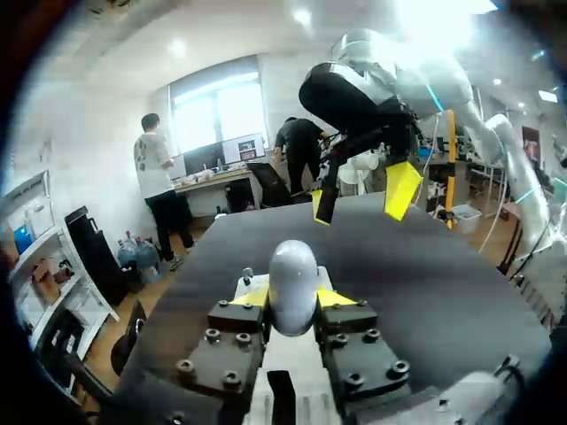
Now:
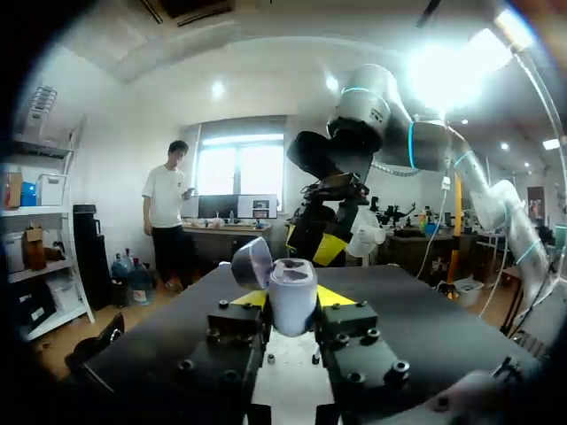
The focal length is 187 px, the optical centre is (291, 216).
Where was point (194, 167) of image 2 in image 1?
[171, 127]
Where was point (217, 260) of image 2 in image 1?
[214, 210]
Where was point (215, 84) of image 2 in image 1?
[174, 44]
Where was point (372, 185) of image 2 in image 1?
hidden
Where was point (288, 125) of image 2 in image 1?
[262, 63]
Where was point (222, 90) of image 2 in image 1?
[184, 48]
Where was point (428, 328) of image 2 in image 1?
[432, 264]
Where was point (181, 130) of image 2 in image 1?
[148, 96]
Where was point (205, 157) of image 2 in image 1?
[180, 114]
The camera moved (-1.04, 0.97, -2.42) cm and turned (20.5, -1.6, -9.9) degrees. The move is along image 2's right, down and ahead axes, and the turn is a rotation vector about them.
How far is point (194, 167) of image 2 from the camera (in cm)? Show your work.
Same point in image 1: (171, 127)
Lens distortion: too large to triangulate
Estimated depth ~ 287.1 cm
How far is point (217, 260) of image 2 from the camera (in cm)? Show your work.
Same point in image 1: (214, 210)
Lens distortion: too large to triangulate
Estimated depth ~ 282.4 cm
